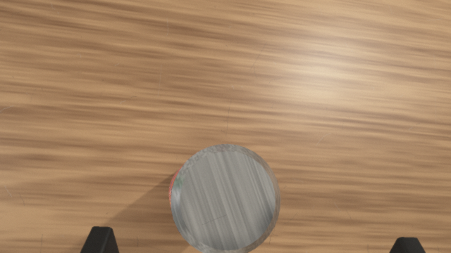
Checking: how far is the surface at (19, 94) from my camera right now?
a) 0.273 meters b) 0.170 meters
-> a) 0.273 meters
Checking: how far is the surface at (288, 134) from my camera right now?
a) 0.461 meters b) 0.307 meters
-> b) 0.307 meters
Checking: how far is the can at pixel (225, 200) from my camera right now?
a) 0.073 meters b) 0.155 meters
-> b) 0.155 meters
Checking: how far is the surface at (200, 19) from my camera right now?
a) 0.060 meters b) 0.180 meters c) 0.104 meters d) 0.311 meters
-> d) 0.311 meters
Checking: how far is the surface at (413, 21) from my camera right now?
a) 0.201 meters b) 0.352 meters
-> b) 0.352 meters
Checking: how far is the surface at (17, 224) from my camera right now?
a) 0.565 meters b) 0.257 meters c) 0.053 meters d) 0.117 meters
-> b) 0.257 meters
